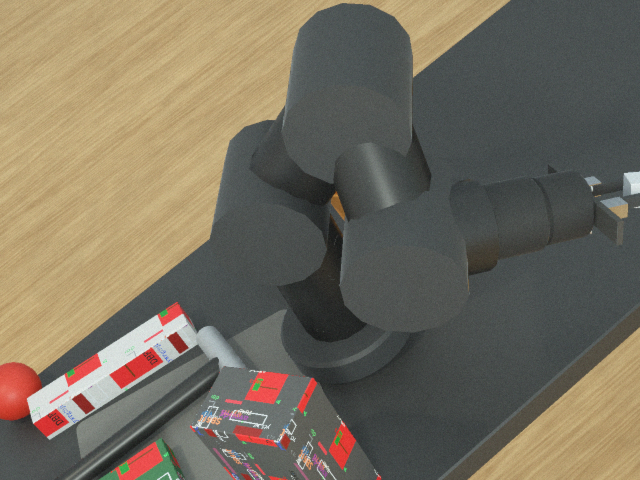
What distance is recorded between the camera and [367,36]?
3.051 ft

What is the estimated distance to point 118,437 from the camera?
3.876 ft

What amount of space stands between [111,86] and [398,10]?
0.873 meters

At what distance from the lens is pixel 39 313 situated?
255.6cm

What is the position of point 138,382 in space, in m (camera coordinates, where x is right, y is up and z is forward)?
(-0.206, -0.162, 1.267)

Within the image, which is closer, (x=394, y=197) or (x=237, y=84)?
(x=394, y=197)

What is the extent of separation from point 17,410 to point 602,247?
67.4cm

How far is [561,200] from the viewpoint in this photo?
0.967 metres

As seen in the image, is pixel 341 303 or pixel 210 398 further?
pixel 341 303

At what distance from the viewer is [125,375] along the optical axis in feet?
4.114

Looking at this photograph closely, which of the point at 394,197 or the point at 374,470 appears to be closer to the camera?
the point at 394,197

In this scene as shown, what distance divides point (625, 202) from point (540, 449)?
2.835 ft

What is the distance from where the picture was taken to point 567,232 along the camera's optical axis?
0.977 meters

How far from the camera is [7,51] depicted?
3.612 metres

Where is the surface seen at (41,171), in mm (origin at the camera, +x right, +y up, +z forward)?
(-748, 184, 2995)

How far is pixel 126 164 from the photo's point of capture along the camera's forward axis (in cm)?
284.4

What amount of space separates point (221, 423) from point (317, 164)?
23.4 cm
